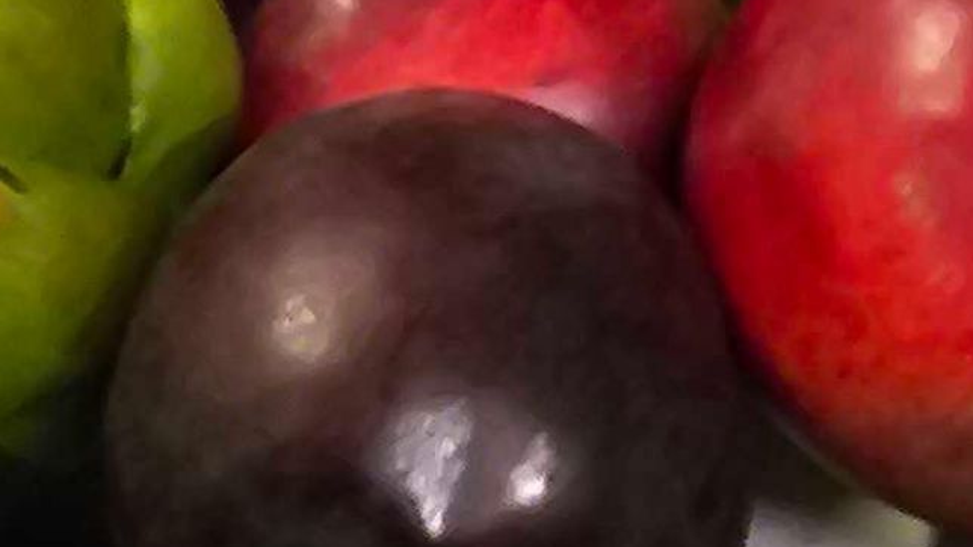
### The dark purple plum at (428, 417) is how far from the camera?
332 millimeters.

